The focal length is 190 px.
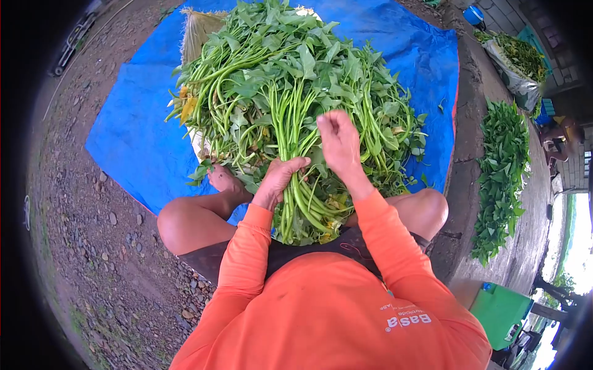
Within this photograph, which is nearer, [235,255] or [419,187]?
[235,255]

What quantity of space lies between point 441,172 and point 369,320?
98.1cm

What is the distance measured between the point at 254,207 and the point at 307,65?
0.367 m

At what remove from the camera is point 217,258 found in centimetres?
34.8

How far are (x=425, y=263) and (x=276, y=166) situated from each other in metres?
0.386

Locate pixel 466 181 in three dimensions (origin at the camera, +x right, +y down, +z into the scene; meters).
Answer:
(0.751, -0.045, 0.718)

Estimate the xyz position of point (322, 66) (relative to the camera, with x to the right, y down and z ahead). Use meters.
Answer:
(0.023, -0.336, 0.433)

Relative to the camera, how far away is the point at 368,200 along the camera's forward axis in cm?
36.1

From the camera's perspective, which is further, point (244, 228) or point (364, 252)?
point (364, 252)

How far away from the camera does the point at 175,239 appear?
0.956 ft

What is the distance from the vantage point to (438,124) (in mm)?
895

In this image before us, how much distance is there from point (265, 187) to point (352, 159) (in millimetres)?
198

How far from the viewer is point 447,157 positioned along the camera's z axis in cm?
88.9

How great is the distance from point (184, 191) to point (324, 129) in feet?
2.290

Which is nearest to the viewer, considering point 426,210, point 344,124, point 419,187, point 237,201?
point 344,124

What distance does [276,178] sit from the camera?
0.417 m

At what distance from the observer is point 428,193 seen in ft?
1.411

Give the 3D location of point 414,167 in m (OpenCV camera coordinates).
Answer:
(0.505, -0.115, 0.864)

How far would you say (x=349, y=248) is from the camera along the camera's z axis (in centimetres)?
47.9

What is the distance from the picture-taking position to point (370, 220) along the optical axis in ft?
1.179

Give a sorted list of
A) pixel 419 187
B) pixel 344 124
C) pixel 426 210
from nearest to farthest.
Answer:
pixel 344 124 → pixel 426 210 → pixel 419 187

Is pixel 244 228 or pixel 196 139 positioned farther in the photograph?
pixel 196 139

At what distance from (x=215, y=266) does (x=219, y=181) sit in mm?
441
